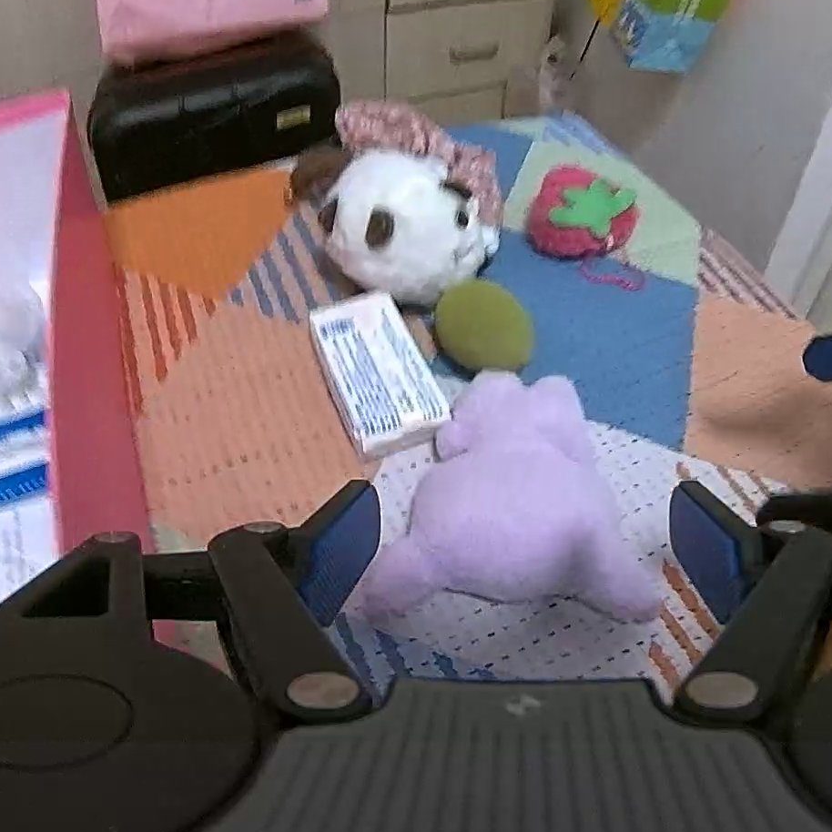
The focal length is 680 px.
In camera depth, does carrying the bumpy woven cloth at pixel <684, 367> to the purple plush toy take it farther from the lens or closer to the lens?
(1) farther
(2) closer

2

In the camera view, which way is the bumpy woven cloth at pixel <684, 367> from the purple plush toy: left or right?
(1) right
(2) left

1

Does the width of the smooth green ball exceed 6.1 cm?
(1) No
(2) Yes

1

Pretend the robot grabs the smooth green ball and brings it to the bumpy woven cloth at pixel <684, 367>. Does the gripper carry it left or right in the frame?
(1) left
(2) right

2

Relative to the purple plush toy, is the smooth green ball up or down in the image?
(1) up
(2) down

1

